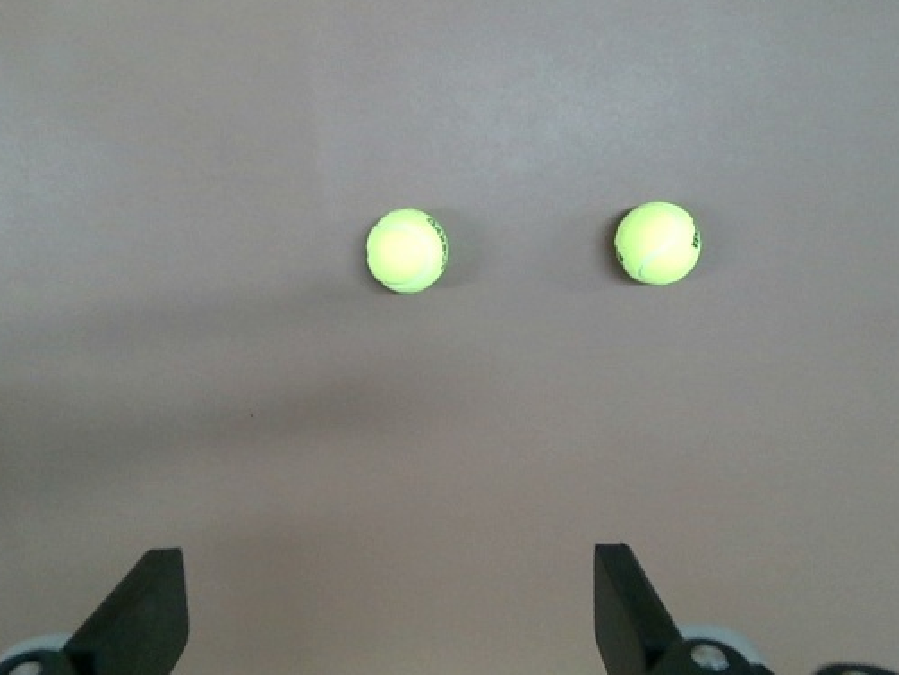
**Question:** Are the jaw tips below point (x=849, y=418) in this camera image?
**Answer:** Yes

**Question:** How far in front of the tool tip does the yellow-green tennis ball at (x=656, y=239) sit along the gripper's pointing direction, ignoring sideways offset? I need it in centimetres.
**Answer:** About 39.0 centimetres

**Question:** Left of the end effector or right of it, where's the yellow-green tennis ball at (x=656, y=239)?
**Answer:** Right

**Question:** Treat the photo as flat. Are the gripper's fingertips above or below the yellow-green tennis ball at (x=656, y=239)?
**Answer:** Below

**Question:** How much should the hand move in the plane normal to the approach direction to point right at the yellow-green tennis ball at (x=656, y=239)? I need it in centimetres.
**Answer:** 18.8 centimetres right, then 6.7 centimetres up

